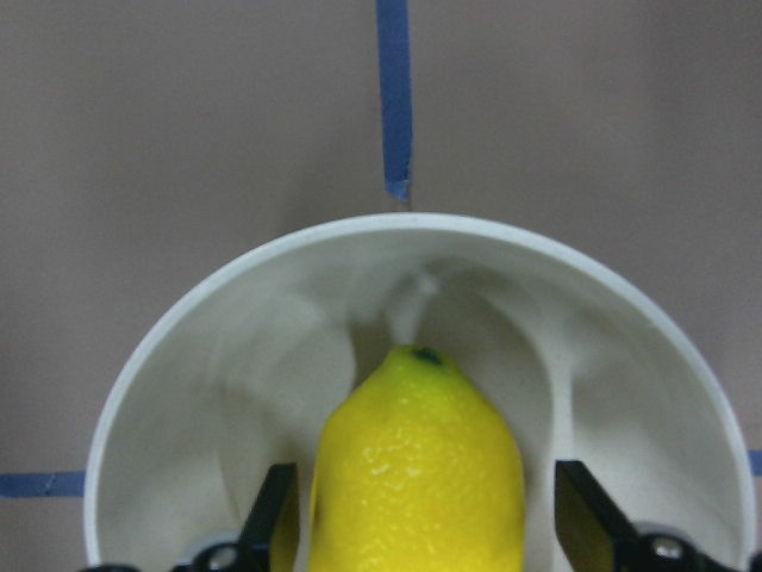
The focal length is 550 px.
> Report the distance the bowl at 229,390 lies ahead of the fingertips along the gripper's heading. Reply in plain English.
Counting only the direction the gripper points, the bowl at 229,390 is ahead of the jaw tips by 0.007 m.
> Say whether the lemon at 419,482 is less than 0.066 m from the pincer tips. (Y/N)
Y
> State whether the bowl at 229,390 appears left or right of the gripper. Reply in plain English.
Horizontally, the bowl at 229,390 is offset from the gripper to the left.
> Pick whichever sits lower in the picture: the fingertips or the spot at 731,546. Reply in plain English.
The spot at 731,546 is lower in the picture.
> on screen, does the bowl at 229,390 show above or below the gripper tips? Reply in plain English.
In the frame, the bowl at 229,390 is above the gripper tips.
